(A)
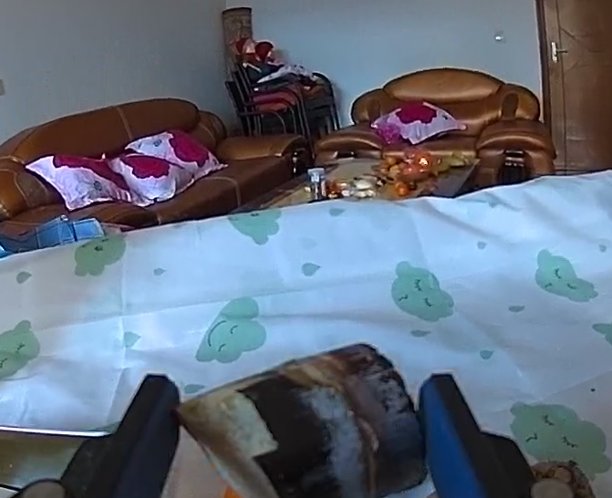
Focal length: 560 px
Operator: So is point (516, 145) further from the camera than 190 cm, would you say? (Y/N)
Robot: Y.
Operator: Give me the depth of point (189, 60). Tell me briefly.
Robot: Approximately 410 cm.
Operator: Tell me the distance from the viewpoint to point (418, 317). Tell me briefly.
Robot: I'd estimate 39 cm.
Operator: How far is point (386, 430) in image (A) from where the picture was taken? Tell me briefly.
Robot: Looks like 11 cm.
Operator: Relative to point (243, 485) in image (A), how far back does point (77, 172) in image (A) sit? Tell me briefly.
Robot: Roughly 224 cm.
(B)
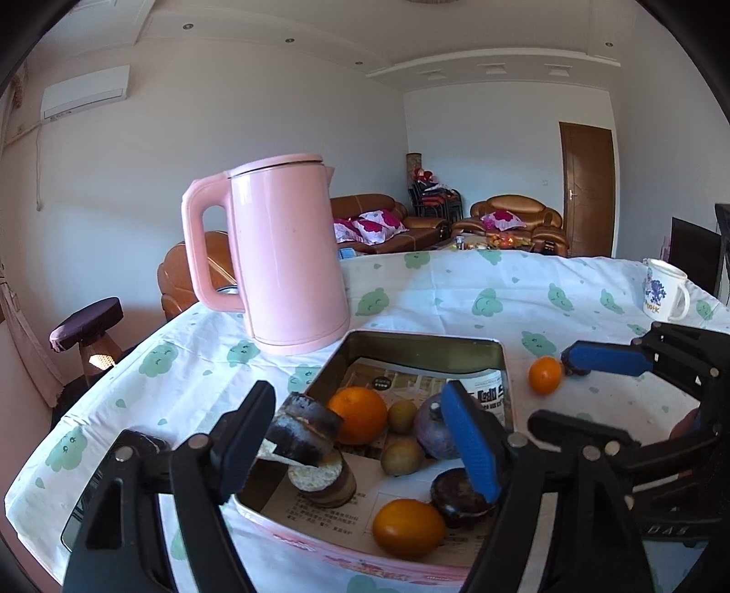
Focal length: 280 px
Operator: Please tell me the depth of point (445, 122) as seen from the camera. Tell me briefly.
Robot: I'd estimate 361 cm.
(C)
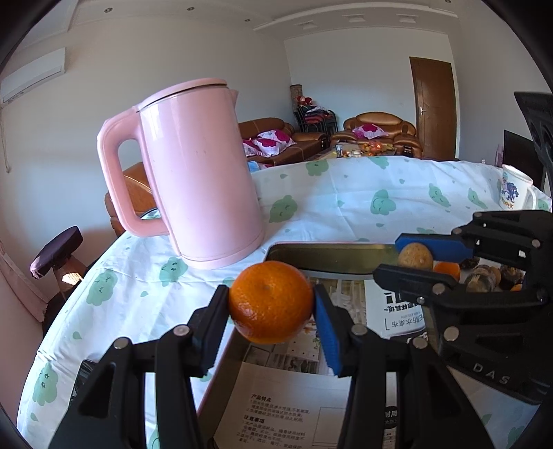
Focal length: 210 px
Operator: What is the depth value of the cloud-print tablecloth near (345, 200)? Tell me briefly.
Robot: 34 cm, roughly.
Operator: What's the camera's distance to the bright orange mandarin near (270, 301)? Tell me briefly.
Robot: It's roughly 10 cm from the lens.
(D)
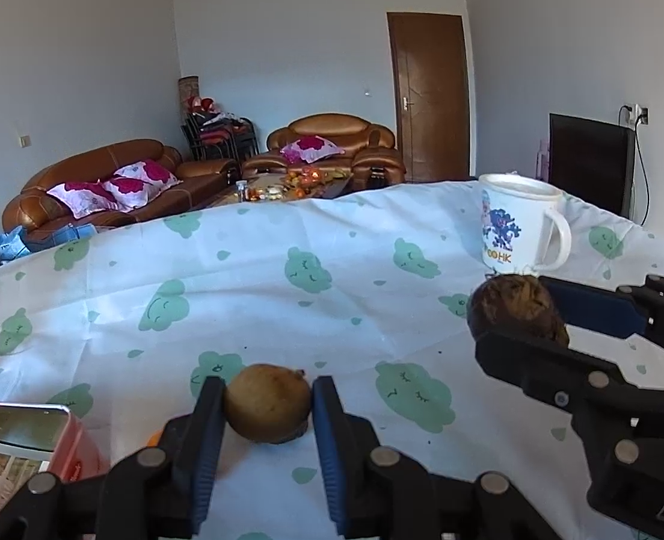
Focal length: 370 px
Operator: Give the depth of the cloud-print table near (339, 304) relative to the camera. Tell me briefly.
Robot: Approximately 32 cm.
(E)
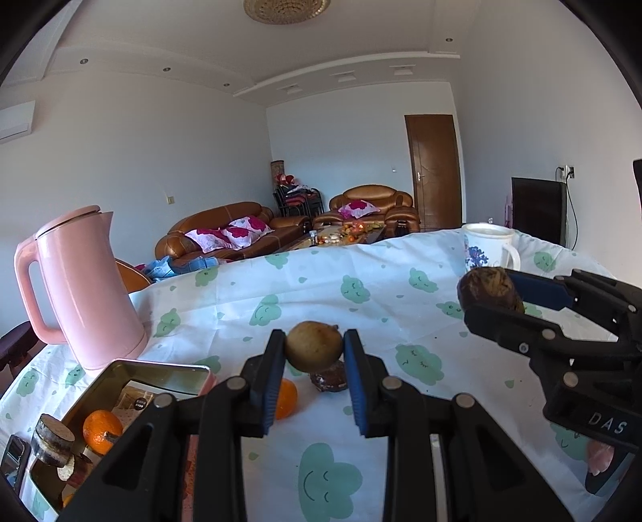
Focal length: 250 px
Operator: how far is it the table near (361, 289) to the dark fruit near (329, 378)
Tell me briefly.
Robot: Roughly 22 cm.
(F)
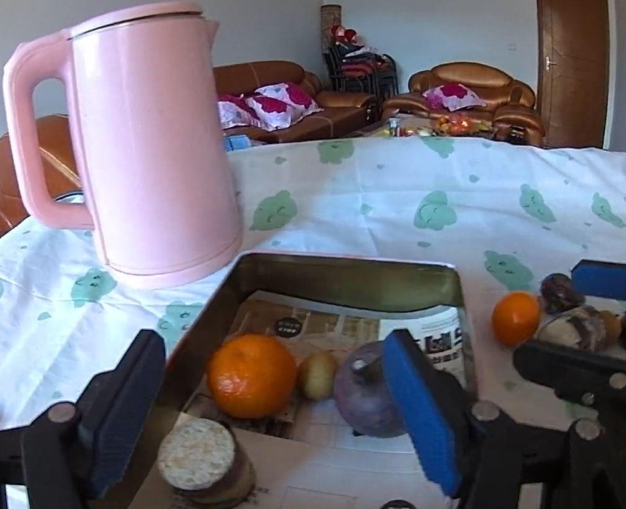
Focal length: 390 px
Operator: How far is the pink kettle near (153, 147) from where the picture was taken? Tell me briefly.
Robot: Around 26 cm.
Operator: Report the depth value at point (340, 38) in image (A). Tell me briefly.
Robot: I'd say 431 cm.
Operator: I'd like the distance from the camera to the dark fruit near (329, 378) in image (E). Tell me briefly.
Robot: 20 cm or so.
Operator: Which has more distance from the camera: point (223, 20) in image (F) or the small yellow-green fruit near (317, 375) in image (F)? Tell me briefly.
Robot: Point (223, 20) in image (F) is the farther one.
